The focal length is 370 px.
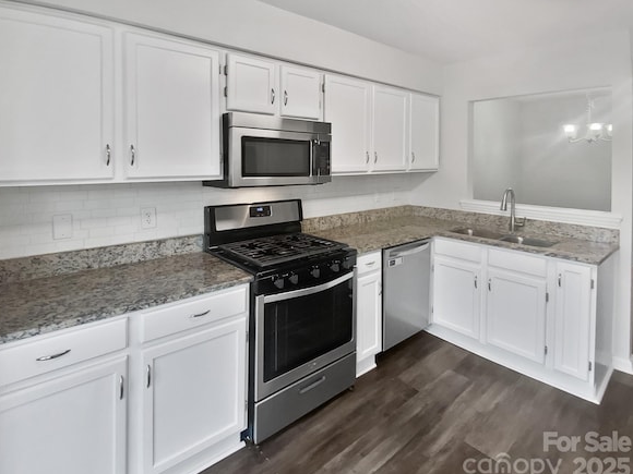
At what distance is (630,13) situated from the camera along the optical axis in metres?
2.42

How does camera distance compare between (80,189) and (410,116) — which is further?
(410,116)

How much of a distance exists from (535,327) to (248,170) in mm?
2302

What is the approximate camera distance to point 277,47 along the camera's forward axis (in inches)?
92.5

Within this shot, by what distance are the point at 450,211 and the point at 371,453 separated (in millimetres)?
2564

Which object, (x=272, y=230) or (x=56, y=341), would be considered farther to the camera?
(x=272, y=230)

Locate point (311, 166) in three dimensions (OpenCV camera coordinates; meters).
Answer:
(-0.04, -0.49, 2.57)

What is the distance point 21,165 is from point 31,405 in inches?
38.7

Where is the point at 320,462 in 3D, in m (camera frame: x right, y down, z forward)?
(0.02, 1.19, 1.96)

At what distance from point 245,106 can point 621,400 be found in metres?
3.11

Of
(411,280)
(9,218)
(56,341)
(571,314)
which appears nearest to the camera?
(56,341)

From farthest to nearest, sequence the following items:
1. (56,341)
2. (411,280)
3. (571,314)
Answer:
(411,280) > (571,314) > (56,341)

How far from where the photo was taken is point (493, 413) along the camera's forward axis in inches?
93.8

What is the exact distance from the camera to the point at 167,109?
1947 mm

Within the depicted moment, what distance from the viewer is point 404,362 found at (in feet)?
9.73

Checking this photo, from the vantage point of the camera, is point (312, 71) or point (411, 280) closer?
point (312, 71)

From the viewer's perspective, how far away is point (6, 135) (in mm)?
1515

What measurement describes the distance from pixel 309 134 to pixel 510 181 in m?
5.06

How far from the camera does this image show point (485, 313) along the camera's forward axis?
3.00m

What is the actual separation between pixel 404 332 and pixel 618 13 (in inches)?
103

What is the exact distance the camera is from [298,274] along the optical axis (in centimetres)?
209

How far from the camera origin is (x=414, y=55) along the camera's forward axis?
339 centimetres

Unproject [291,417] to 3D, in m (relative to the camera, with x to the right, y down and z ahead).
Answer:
(-0.14, 1.05, 2.17)
